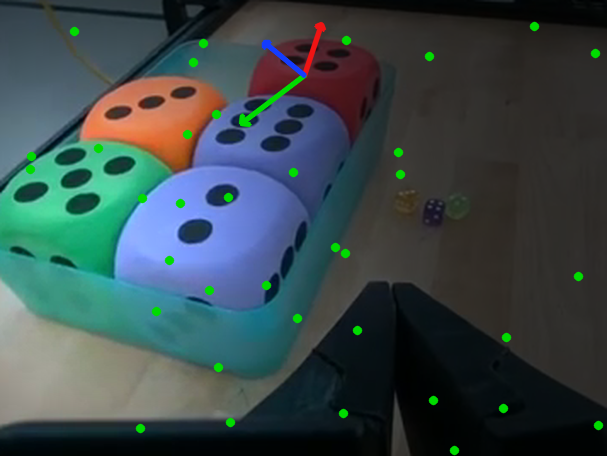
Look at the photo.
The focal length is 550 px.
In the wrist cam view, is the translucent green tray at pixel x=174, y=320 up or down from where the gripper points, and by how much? 8.8 cm down.
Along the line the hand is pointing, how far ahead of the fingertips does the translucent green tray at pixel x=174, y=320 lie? 13.4 cm.
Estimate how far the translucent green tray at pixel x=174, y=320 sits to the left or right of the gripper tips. 9.1 cm left.
